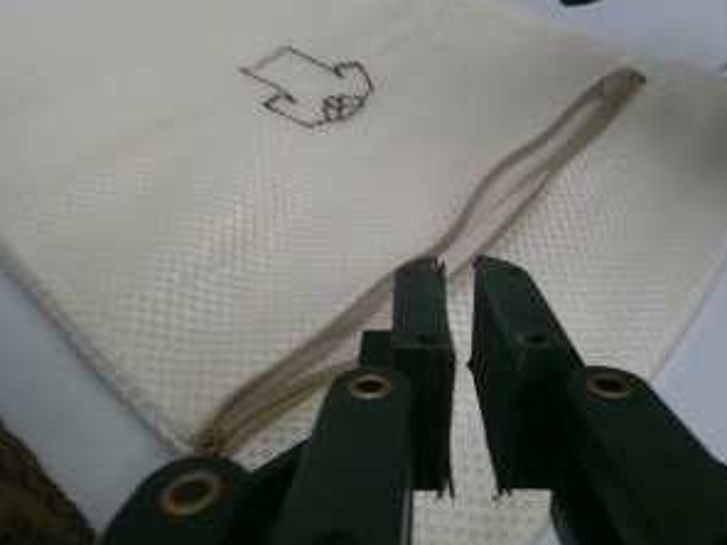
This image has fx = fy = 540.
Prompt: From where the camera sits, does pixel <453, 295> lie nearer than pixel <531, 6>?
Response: yes

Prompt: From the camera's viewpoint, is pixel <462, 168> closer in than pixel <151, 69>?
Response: yes

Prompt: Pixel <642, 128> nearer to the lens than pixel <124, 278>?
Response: no

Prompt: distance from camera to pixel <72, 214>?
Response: 21.2 cm

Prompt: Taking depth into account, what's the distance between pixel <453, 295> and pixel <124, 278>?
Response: 11.6 cm

